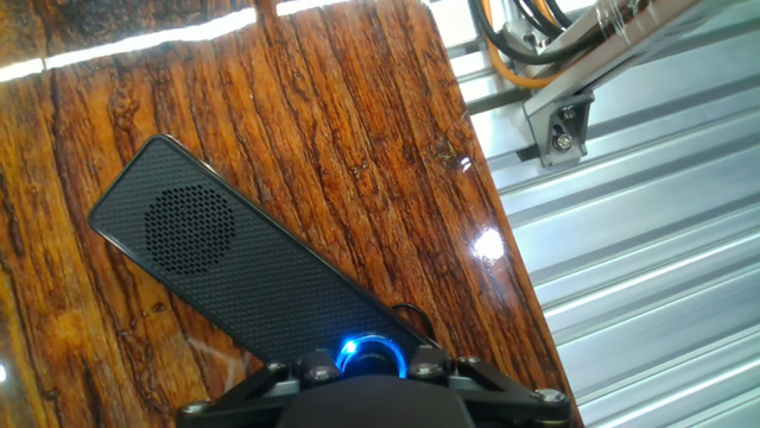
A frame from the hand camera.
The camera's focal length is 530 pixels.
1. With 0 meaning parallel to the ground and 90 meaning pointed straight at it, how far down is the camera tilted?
80 degrees.
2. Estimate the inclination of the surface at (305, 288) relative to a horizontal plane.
5 degrees.
